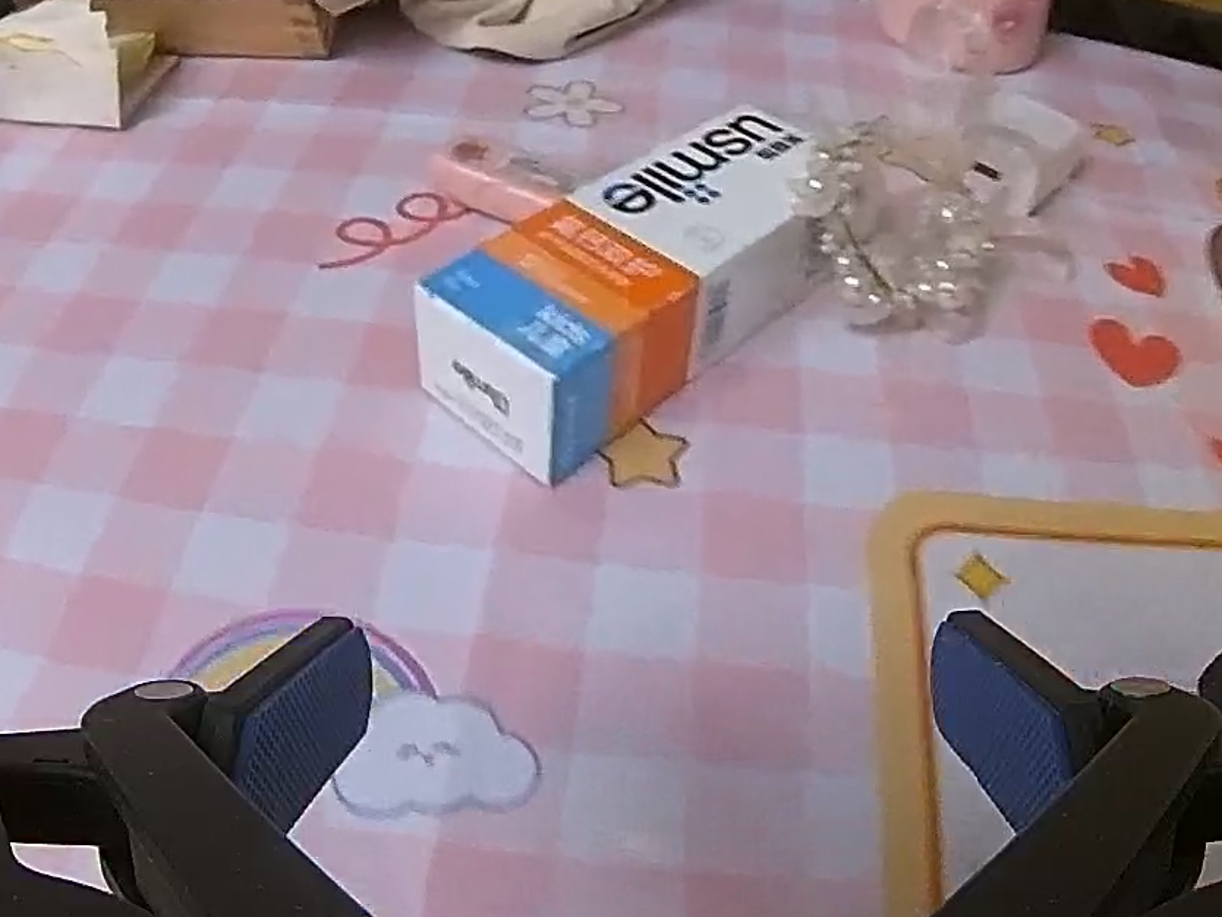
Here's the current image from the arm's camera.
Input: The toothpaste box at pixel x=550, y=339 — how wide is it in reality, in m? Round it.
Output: approximately 0.06 m
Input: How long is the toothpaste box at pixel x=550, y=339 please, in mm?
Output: approximately 116 mm
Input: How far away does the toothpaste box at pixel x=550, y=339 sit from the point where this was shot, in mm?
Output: approximately 268 mm
